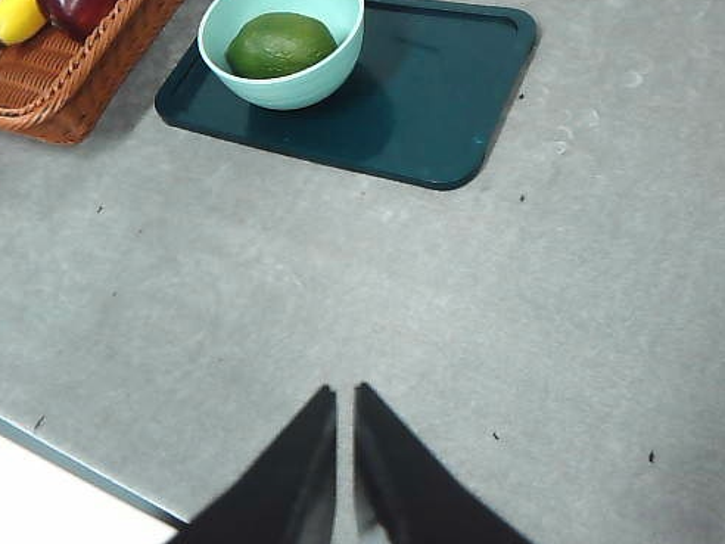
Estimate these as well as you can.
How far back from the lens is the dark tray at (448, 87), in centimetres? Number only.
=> 47.1
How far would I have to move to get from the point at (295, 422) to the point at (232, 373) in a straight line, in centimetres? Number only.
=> 30.4
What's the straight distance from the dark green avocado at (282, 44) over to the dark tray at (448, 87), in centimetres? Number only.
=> 12.1
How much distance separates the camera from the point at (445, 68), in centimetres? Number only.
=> 48.0
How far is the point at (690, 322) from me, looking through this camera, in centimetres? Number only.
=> 36.3
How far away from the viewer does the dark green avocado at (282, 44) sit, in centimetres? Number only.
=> 45.7
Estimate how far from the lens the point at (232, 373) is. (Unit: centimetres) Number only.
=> 40.0
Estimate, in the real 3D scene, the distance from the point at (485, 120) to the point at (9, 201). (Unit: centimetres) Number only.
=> 36.4
